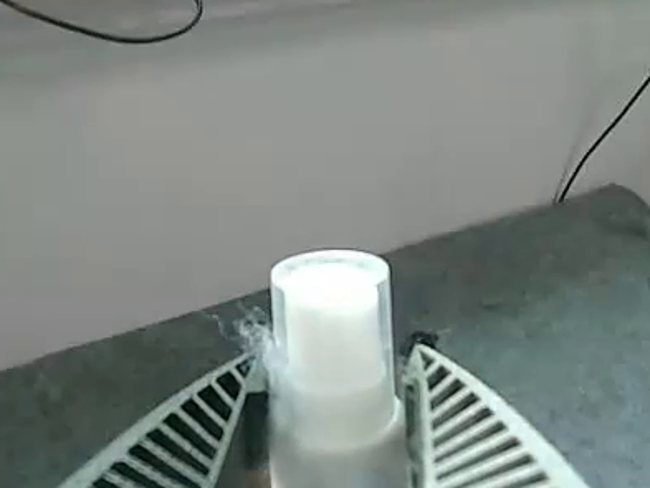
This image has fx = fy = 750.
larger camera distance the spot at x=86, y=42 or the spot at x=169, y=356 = spot at x=169, y=356
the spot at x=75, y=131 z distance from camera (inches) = 17
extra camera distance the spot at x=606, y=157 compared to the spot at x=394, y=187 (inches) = 6
